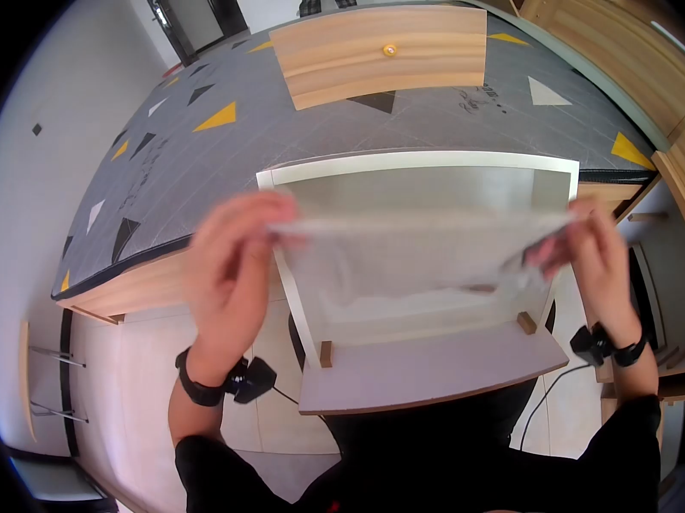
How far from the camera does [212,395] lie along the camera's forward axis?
20.3cm

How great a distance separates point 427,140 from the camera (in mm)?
348

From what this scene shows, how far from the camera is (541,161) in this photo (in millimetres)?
214

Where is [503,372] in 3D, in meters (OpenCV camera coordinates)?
(0.214, 0.155, 0.281)

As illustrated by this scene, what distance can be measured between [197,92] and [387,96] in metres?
0.75

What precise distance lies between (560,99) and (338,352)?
27.24 inches

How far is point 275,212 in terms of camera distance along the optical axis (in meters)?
0.15

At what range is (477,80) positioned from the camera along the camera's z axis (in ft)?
1.32

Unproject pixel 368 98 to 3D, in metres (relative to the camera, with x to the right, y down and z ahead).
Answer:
(0.042, -0.306, 0.441)

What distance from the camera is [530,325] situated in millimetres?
322

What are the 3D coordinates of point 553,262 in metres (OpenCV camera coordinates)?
(0.195, 0.002, 0.188)

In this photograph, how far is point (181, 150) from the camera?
52.6cm

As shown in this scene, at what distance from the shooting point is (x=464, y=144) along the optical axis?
33.3 cm

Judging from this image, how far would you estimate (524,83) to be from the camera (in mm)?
393
